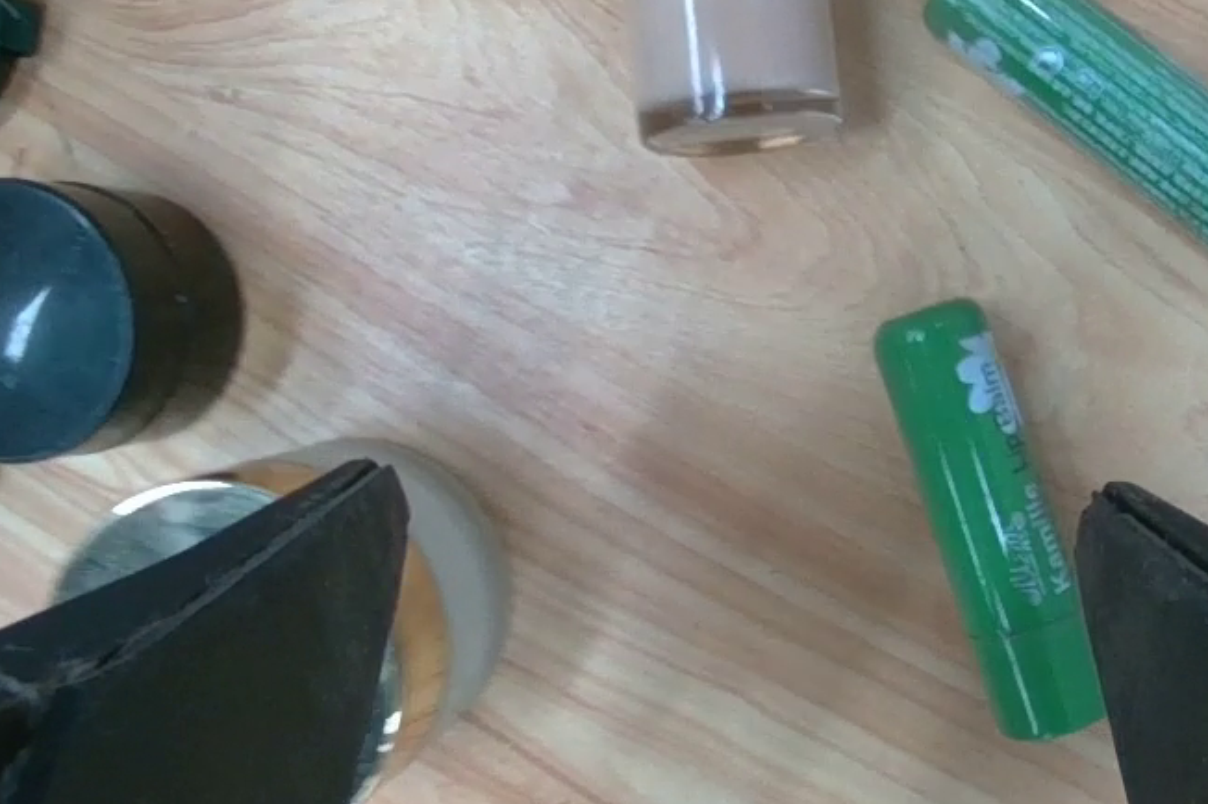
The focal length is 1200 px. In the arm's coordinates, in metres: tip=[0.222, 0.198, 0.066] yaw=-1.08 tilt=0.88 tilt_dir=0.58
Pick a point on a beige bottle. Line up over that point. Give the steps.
Beige bottle: at (736, 69)
Spot straight below the gripper: (779, 473)
Gap right in the picture: about -0.002 m
Gap up in the picture: about 0.060 m
Picture right, in the arm's axes = (cos(yaw), sin(yaw)) = (cos(-1.08), sin(-1.08)) = (0.471, -0.882)
Picture up, in the arm's axes = (-sin(yaw), cos(yaw)) = (0.882, 0.471)
Move = gap right * picture right + gap up * picture up = -0.002 * (0.471, -0.882) + 0.060 * (0.882, 0.471) = (0.052, 0.030) m
Goal = tip + move = (0.222, 0.198) + (0.052, 0.030) = (0.274, 0.228) m
Length of the move = sqrt(0.052^2 + 0.030^2) = 0.060 m
Lined up to begin with (within 0.02 m)? 0.060 >= 0.02, so no
